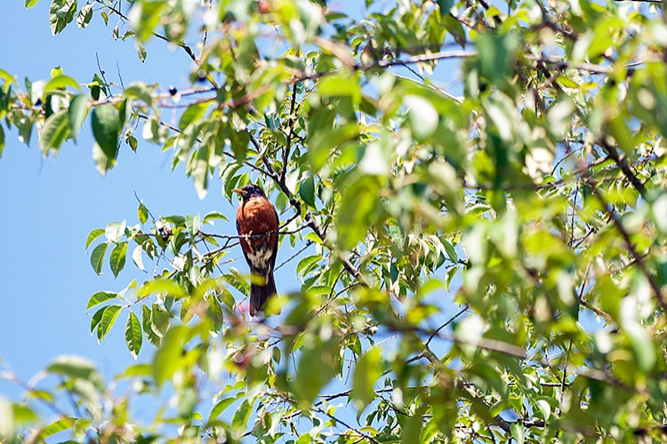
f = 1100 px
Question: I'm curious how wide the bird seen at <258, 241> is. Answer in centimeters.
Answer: About 6.7cm across.

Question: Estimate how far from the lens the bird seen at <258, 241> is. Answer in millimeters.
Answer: It's about 1996mm away.

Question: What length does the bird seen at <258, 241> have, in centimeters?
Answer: Somewhere around 23.0cm.

